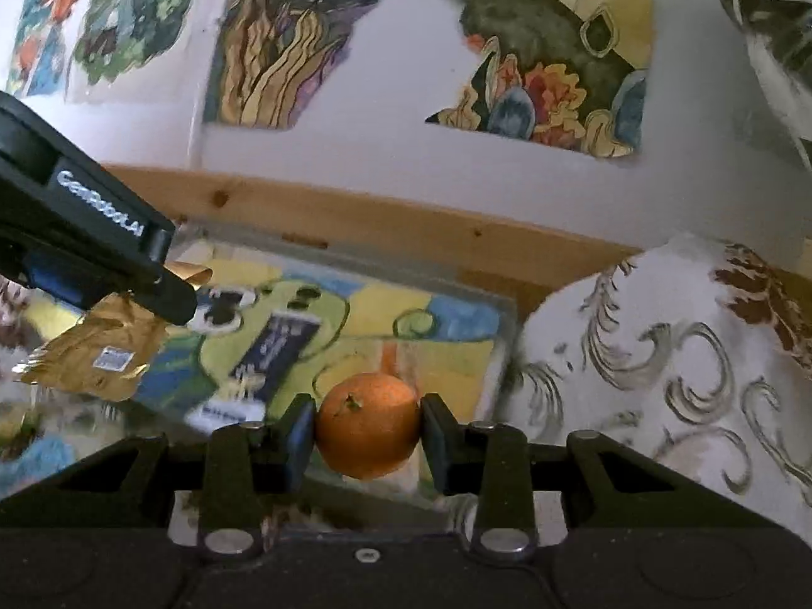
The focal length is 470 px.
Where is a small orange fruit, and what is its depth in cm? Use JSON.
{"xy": [367, 428], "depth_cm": 12.4}
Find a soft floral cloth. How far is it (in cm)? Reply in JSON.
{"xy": [685, 351], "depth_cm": 21.1}
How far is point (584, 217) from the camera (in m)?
0.469
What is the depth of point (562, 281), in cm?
42.1
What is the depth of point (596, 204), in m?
0.463
